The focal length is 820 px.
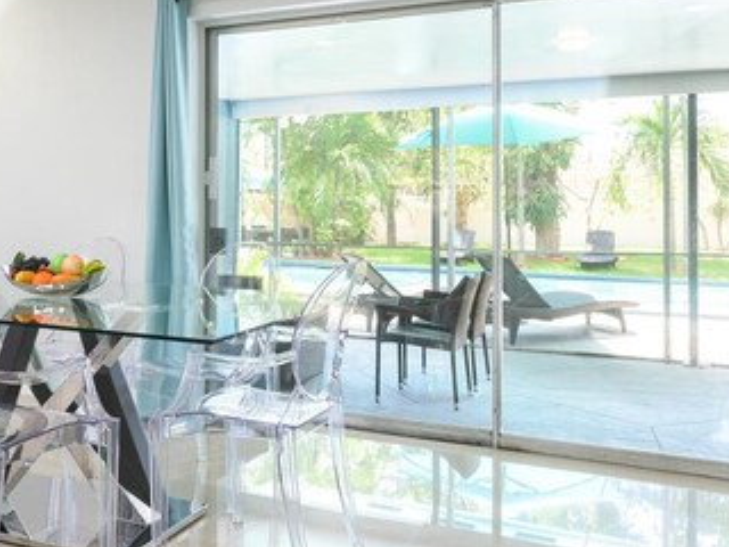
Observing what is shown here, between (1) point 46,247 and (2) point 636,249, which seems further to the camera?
(1) point 46,247

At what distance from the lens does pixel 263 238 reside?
14.8 feet

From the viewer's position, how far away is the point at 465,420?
4180 millimetres

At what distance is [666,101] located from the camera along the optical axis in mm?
3800

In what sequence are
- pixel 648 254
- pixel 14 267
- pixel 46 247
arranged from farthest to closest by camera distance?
pixel 46 247 > pixel 648 254 > pixel 14 267

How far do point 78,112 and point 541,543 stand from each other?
338cm

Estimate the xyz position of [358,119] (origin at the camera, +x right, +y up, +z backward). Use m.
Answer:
(-0.04, 0.81, -4.29)

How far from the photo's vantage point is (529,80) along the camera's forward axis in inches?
156

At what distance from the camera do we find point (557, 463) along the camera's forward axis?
3863 millimetres

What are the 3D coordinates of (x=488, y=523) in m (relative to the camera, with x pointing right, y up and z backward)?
(0.44, -0.90, -3.12)

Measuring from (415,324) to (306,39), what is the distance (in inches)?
64.6

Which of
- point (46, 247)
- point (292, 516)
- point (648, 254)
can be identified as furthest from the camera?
point (46, 247)

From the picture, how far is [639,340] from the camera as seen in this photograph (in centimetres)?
401

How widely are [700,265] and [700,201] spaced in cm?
28

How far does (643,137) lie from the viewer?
12.6ft

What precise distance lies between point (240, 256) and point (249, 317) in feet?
5.85

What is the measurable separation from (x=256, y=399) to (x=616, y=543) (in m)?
1.33

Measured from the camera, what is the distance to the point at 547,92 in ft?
13.0

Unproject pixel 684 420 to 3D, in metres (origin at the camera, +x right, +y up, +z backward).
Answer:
(1.43, -0.65, -3.95)

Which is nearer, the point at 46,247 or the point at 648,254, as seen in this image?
the point at 648,254

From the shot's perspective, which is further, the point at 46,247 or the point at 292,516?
the point at 46,247

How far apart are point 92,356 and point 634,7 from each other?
2835mm

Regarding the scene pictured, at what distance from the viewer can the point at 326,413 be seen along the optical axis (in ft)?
9.12
